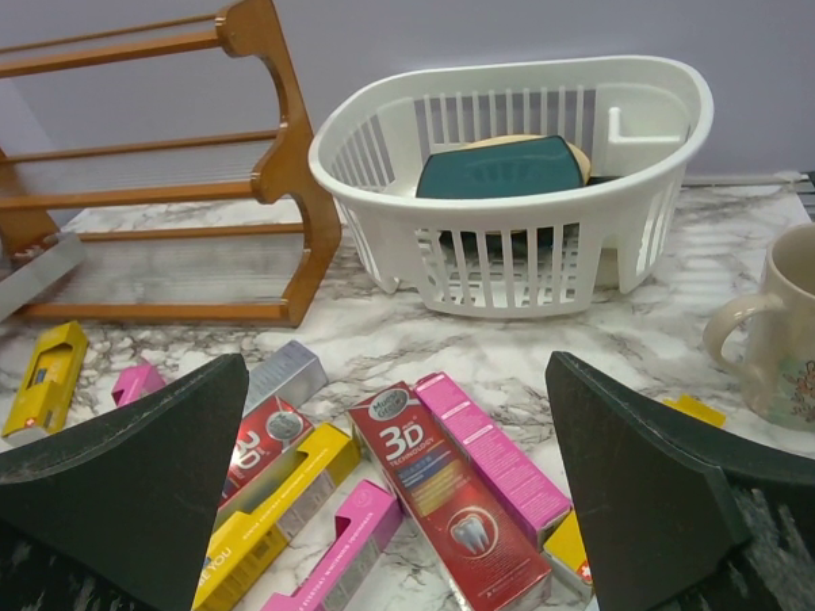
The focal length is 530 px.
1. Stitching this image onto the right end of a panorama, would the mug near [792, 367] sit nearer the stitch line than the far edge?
No
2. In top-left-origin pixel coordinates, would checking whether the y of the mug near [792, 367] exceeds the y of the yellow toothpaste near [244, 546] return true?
No
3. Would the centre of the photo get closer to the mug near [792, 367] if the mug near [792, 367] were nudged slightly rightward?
No
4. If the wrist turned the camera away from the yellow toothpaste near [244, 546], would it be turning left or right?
Right
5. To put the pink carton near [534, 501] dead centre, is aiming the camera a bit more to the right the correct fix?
Yes
